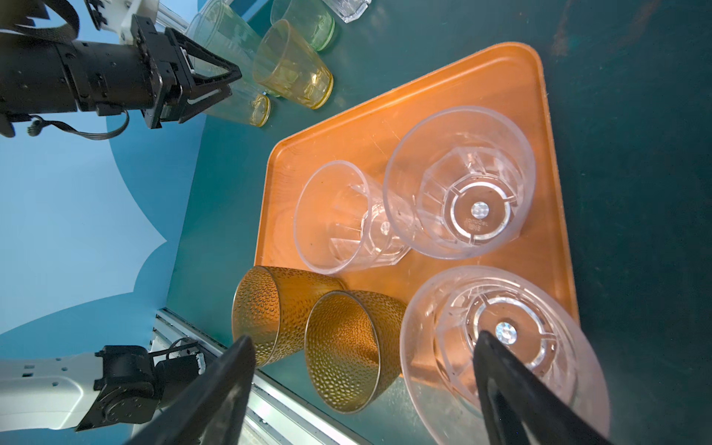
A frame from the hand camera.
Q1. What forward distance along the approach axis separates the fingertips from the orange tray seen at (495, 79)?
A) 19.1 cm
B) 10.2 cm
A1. A) 19.1 cm

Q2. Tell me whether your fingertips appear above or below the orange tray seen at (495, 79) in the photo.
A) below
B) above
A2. A) below

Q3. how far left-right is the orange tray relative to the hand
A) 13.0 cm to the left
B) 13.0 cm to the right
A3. B) 13.0 cm to the right

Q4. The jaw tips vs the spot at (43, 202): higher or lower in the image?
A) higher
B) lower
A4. B) lower

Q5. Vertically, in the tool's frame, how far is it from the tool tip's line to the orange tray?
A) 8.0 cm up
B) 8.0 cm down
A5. A) 8.0 cm up

